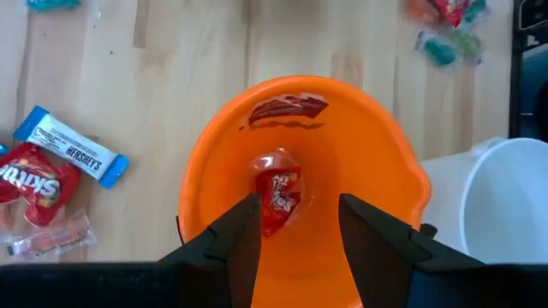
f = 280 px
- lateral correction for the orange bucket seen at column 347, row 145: right
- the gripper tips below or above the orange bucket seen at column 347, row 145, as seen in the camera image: below
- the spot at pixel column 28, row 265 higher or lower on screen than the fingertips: lower
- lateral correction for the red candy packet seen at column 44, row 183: left
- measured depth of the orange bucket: 25 cm
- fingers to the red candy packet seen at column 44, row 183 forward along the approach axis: 12 cm
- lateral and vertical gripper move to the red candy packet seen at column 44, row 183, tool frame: left 21 cm; down 5 cm
